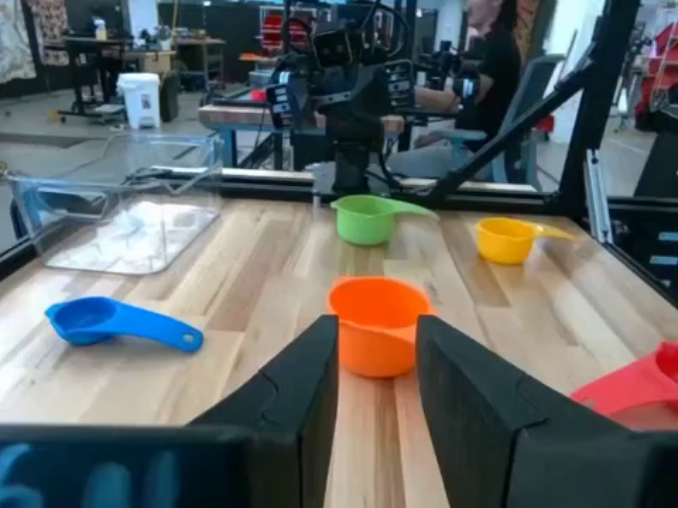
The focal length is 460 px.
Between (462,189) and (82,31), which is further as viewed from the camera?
(82,31)

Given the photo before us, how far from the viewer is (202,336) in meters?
0.404

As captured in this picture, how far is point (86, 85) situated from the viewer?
4.765 metres

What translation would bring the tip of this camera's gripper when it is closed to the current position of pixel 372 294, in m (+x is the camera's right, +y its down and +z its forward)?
(0.019, 0.016, 0.298)

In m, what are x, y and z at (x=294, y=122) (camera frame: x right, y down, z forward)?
(-0.055, -0.163, 0.568)

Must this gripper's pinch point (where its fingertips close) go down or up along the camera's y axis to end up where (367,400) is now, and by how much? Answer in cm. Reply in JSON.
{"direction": "down", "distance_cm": 9.1}

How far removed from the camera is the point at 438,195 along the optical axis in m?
0.755

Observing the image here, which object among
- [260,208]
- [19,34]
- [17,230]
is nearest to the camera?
[17,230]

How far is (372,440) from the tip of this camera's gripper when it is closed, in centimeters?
22.9

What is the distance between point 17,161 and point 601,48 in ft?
13.414

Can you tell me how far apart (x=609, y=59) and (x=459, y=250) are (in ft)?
1.184

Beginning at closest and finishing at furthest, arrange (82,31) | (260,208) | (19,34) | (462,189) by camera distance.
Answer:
(260,208) → (462,189) → (19,34) → (82,31)

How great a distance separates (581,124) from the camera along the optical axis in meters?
0.697

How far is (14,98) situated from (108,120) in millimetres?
797

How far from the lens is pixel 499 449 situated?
0.064m

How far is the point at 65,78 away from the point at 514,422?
5581 millimetres

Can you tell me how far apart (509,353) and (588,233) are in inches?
15.03

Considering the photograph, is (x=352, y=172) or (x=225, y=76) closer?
(x=352, y=172)

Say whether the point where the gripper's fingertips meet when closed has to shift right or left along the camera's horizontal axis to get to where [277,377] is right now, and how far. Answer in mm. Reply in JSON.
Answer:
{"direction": "left", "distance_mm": 21}

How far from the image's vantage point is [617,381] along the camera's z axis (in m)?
0.344

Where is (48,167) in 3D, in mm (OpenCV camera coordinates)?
(-2170, -650, 3412)

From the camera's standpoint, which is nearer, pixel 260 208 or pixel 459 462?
pixel 459 462

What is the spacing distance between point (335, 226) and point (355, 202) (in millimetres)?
55

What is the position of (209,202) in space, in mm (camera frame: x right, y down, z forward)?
(-185, -74, 658)

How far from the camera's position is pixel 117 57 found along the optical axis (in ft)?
14.667

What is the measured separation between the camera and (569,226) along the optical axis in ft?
2.357

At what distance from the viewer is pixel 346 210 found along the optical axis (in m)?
0.590
